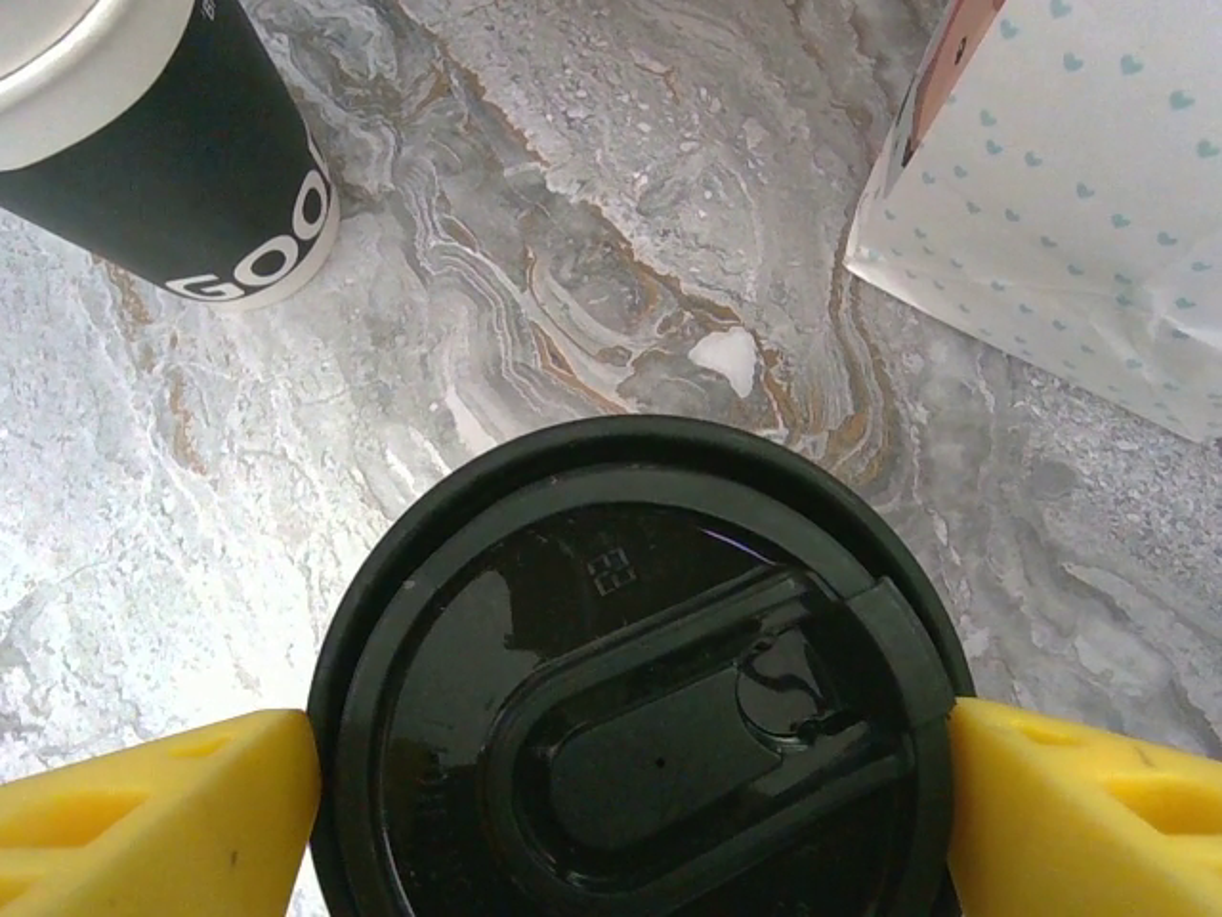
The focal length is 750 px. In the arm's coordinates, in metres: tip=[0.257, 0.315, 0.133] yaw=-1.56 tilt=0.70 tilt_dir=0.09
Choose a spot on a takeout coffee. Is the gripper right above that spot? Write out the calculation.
Takeout coffee: pixel (631, 669)
Spot straight below the gripper: (622, 741)
Error right in the picture ≈ 0.002 m
Error up in the picture ≈ 0.008 m
Picture right, in the arm's axes = (cos(yaw), sin(yaw)) = (cos(-1.56), sin(-1.56)) = (0.011, -1.000)
Picture up, in the arm's axes = (-sin(yaw), cos(yaw)) = (1.000, 0.011)
Move = error right × picture right + error up × picture up = 0.002 × (0.011, -1.000) + 0.008 × (1.000, 0.011) = (0.008, -0.002) m
Target = tip + move = (0.257, 0.315) + (0.008, -0.002) = (0.265, 0.313) m
Distance to move = √(0.008² + (-0.002)²) = 0.008 m
Lined up (within 0.02 m)? 0.008 < 0.02, so yes
